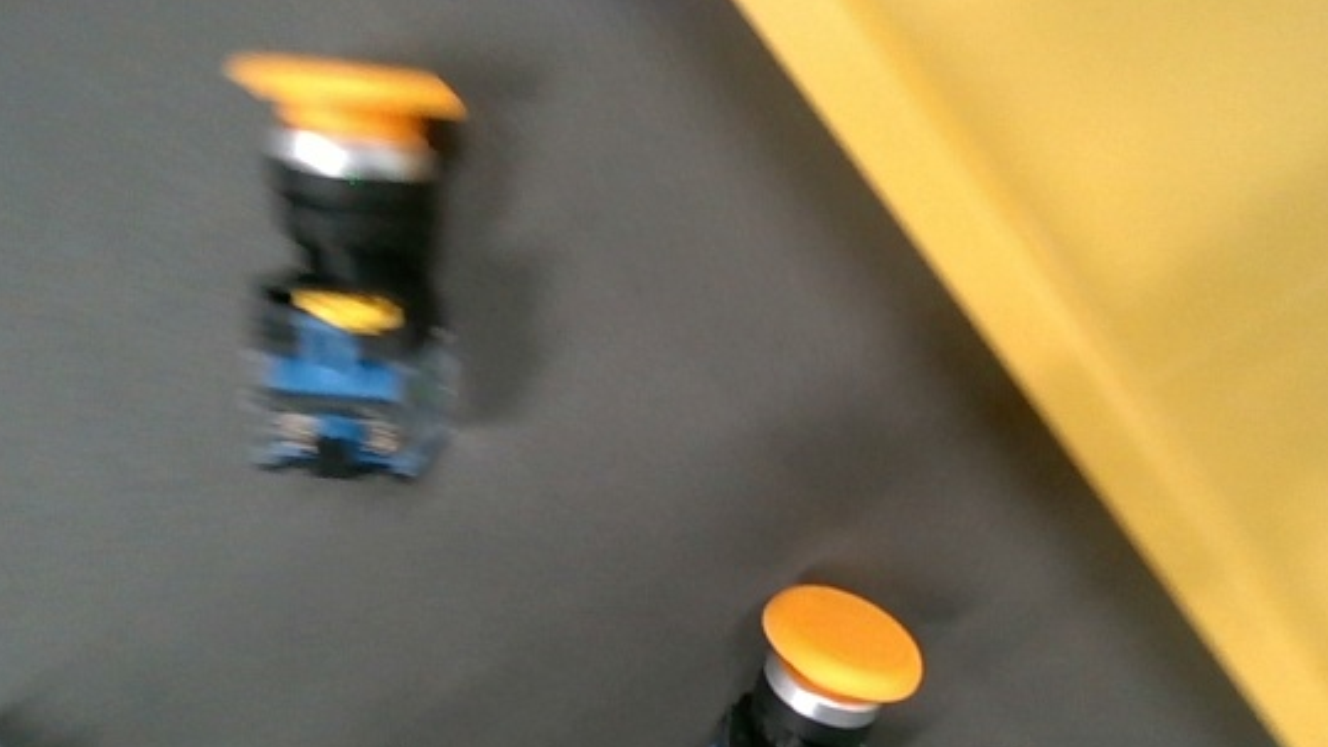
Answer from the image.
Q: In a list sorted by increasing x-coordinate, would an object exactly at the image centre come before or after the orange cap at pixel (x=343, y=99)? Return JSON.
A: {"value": "after"}
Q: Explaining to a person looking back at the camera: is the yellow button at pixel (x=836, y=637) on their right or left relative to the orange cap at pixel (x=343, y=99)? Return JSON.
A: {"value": "left"}
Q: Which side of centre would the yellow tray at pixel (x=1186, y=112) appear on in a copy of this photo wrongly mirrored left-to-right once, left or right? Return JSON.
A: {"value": "left"}
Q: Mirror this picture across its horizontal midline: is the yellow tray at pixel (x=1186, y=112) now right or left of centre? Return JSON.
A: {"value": "right"}
